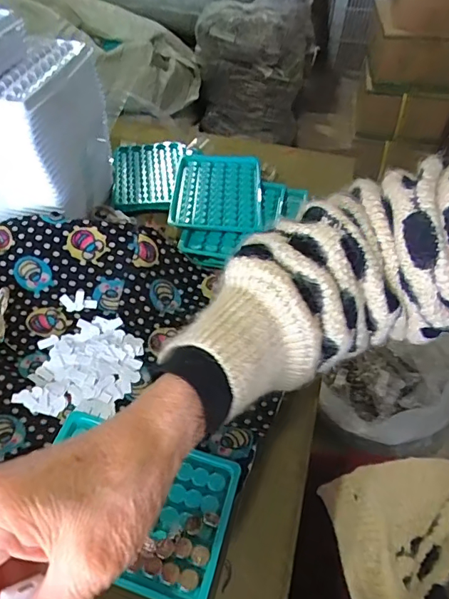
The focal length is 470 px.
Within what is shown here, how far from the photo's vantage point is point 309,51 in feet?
6.11

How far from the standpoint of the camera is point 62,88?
40.1 centimetres

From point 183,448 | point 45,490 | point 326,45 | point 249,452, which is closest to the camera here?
point 45,490

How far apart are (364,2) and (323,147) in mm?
1039

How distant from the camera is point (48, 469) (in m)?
0.19

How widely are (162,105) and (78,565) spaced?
175.1cm

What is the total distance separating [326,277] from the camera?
0.927 feet

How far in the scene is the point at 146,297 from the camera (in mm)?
413

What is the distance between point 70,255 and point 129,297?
62 millimetres

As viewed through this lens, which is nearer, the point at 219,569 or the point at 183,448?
the point at 183,448

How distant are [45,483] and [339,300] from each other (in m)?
0.19

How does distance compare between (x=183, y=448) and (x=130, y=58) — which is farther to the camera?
(x=130, y=58)

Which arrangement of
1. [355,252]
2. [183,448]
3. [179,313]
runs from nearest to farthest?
[183,448]
[355,252]
[179,313]

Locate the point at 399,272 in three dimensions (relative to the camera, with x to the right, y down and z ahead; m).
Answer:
(0.110, -0.017, 0.306)

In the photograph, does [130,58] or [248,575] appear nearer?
[248,575]

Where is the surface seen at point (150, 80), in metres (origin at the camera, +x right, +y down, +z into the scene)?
(-0.256, -0.752, 1.618)

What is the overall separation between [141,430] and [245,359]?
7.0 centimetres

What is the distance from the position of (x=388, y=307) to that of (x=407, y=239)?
4.4 cm

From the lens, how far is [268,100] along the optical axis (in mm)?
1730

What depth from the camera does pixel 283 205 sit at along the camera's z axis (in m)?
0.53

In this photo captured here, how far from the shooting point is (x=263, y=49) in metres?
1.59

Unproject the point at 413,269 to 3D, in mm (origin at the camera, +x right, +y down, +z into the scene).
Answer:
(112, -18, 291)

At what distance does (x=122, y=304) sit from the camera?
407 mm
